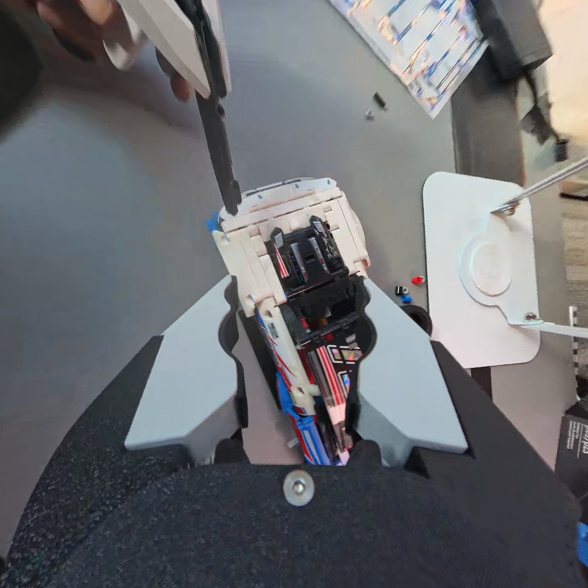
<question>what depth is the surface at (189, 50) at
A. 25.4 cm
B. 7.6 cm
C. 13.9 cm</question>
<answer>C</answer>
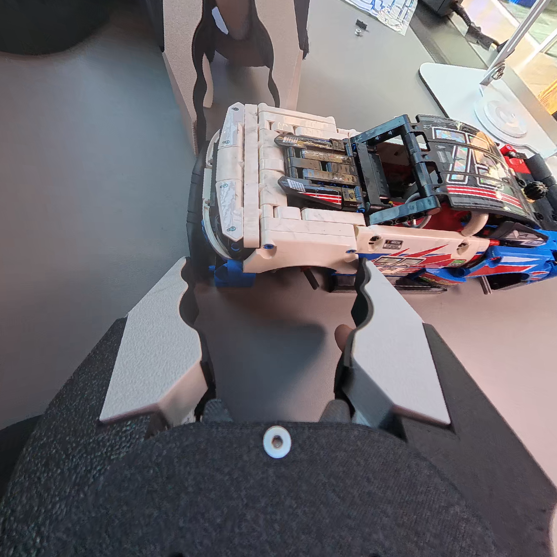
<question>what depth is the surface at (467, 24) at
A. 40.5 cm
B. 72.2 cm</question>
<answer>A</answer>
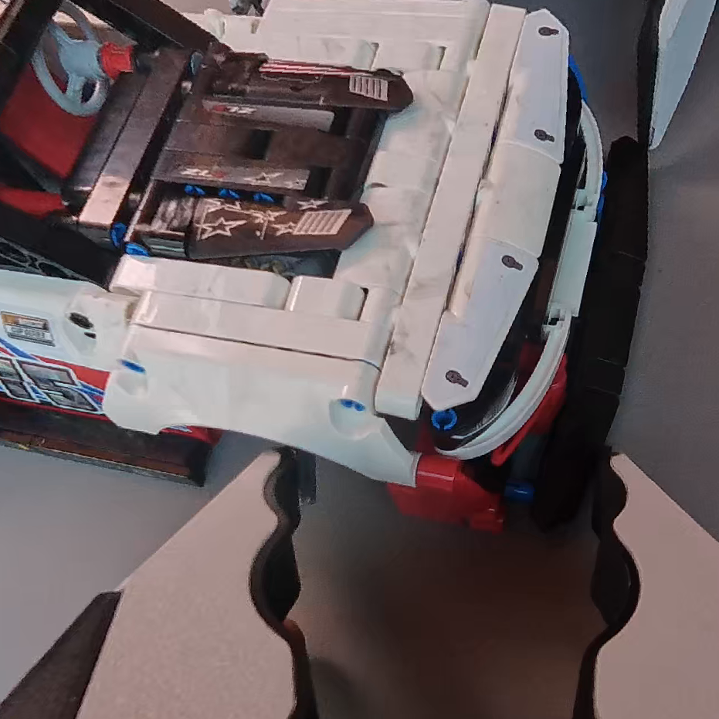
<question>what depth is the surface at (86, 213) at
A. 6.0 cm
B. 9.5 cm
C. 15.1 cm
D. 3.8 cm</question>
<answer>C</answer>
